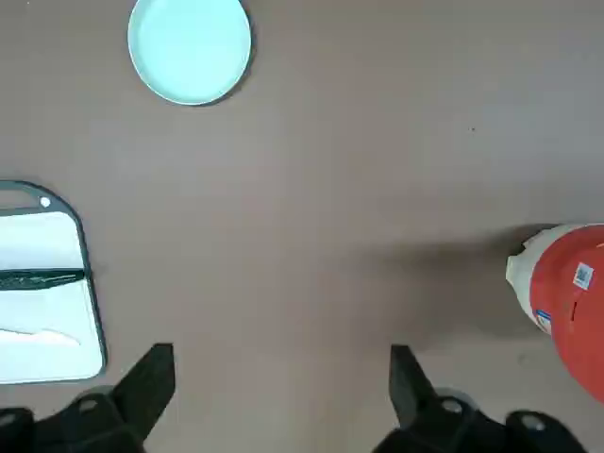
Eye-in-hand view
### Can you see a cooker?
yep

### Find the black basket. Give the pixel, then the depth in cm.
The camera can't see the black basket from here.

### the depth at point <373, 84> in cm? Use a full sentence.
Point <373, 84> sits 55.6 cm from the camera.

